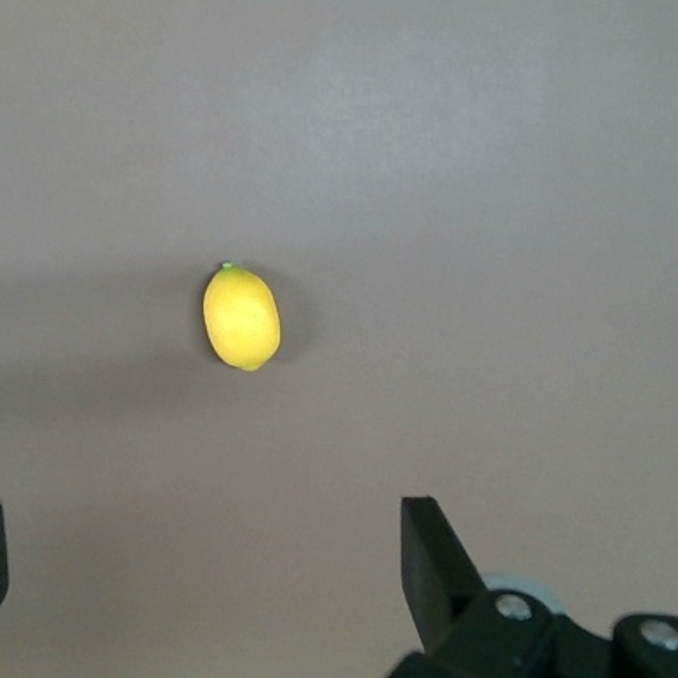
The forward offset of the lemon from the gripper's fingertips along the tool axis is 0.39 meters.
